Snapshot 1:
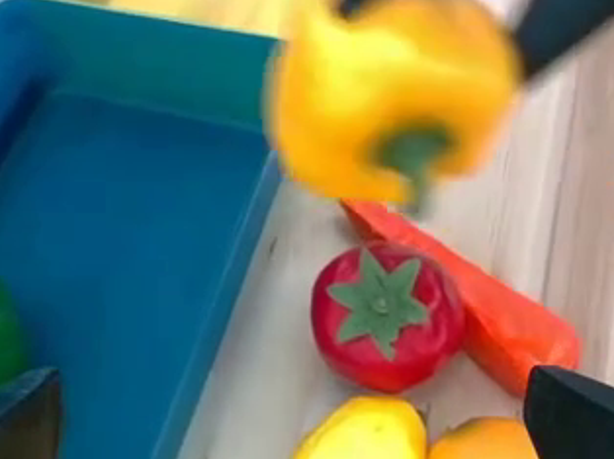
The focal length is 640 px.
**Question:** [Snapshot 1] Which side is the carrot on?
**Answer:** right

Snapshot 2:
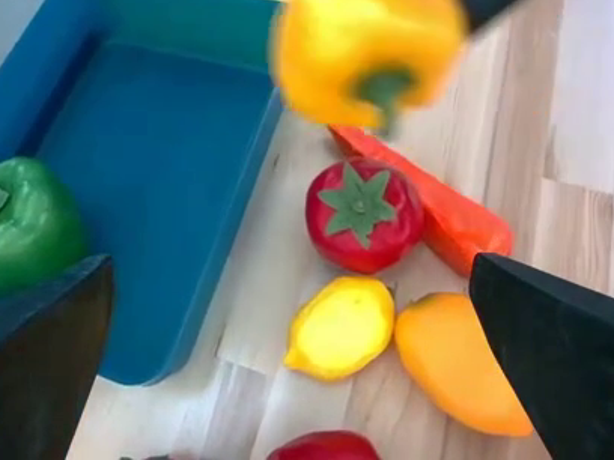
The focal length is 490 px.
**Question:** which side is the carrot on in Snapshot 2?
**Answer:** right

